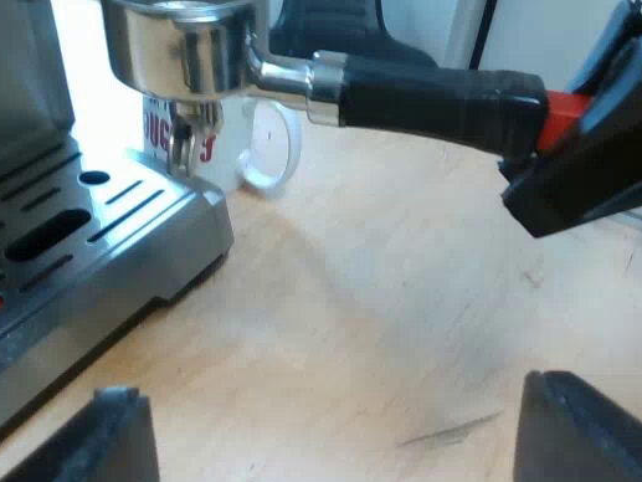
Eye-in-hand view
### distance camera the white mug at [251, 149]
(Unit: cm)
56.7 cm

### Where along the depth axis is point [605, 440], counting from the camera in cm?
9.1 cm

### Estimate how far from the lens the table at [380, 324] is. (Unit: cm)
48.1 cm

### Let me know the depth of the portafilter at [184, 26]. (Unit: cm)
28.1 cm

